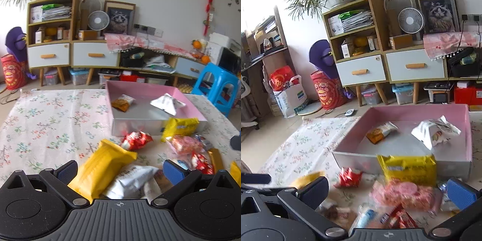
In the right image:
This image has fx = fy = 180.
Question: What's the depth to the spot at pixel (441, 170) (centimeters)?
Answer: 25.1 cm

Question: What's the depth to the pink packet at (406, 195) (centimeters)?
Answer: 22.8 cm

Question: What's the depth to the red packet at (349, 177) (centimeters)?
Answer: 29.3 cm

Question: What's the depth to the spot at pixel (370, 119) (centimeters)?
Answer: 47.7 cm

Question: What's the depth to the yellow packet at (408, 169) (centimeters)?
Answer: 24.7 cm

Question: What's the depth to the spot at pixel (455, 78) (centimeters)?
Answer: 99.1 cm

